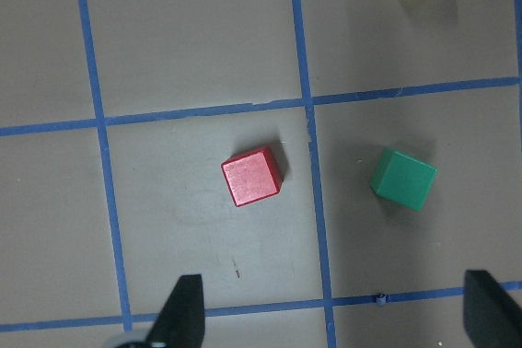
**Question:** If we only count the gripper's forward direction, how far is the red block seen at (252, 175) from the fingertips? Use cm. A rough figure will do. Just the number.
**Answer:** 28

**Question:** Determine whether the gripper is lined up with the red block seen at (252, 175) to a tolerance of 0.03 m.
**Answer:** No

